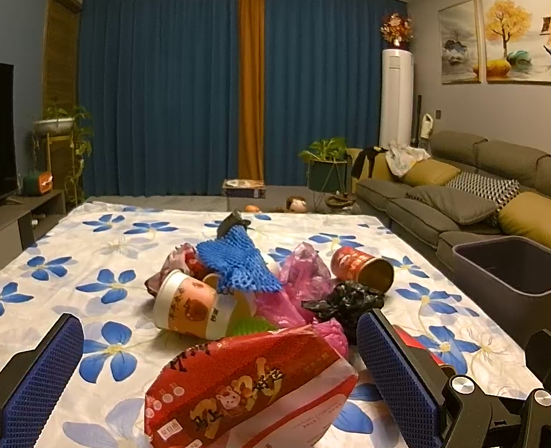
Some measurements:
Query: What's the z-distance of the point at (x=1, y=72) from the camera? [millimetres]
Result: 1336
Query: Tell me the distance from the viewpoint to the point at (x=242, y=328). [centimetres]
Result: 35
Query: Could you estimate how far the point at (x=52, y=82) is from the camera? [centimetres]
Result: 240
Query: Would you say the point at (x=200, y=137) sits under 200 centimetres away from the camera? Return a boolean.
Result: False
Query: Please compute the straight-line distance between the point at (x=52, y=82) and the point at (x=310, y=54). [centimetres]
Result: 261
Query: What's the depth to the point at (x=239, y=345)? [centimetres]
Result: 23
